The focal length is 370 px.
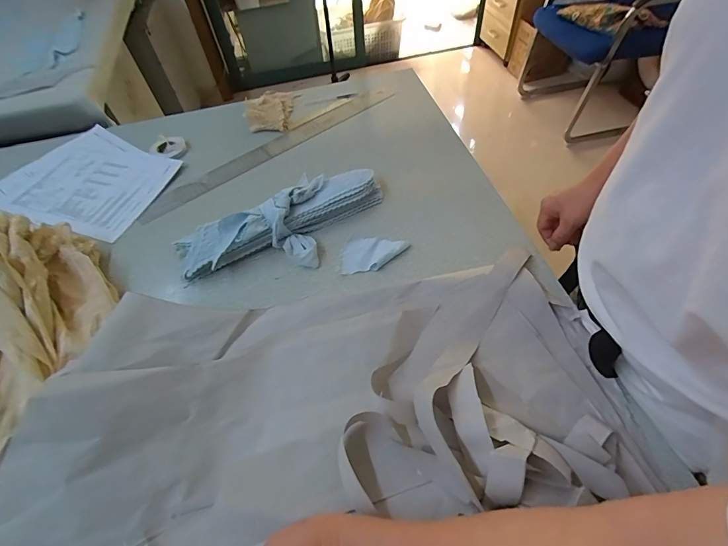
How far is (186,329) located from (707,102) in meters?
0.545

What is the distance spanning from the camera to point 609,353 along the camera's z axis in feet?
1.312

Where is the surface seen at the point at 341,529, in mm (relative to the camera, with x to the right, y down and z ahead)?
(-20, 229, 334)

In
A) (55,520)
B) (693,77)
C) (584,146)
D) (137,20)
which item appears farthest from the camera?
(584,146)

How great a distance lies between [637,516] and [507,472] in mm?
148

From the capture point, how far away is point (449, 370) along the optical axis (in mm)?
446

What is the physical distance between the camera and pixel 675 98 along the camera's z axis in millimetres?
236

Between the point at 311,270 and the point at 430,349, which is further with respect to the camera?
the point at 311,270

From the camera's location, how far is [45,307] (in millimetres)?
485

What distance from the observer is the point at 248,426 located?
443 mm

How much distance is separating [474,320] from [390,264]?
0.503 feet

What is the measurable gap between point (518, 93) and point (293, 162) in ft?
7.079

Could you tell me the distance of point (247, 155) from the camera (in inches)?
30.11

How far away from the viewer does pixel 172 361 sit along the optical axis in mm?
475

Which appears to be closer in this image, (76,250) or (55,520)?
(55,520)

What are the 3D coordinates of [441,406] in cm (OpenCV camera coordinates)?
(9.0, 15.4, 43.2)

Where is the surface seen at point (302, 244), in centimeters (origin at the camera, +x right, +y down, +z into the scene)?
(-9.6, -4.5, 58.5)

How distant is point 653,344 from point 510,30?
267.6 centimetres

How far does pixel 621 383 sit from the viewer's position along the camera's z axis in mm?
441

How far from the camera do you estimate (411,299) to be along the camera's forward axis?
0.516 m

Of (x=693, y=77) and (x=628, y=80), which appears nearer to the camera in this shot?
(x=693, y=77)

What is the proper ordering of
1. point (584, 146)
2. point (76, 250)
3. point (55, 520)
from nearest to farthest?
point (55, 520) → point (76, 250) → point (584, 146)

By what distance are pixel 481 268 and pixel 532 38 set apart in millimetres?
2324
